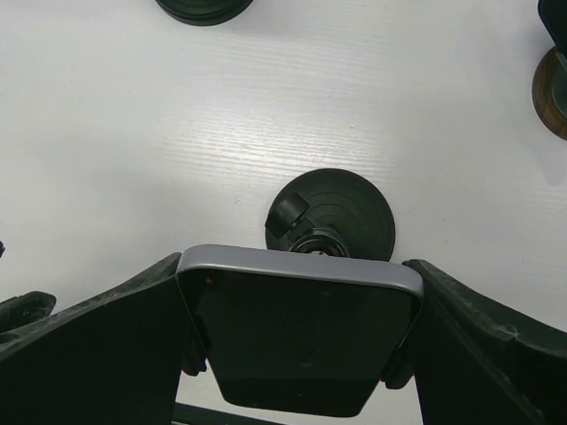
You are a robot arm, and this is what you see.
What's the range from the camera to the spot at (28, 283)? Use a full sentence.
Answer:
The camera sees the spot at (28, 283) at a depth of 41.4 centimeters.
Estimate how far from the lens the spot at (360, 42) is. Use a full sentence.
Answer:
The spot at (360, 42) has a depth from the camera of 36.6 centimeters.
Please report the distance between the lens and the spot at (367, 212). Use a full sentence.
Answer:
Looking through the camera, the spot at (367, 212) is about 35.2 centimeters away.
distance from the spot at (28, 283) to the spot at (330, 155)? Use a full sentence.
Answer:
The distance from the spot at (28, 283) to the spot at (330, 155) is 31.6 centimeters.
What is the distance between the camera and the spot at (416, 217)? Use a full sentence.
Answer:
The estimated depth of the spot at (416, 217) from the camera is 36.0 centimeters.
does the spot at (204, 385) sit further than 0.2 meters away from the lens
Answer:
yes
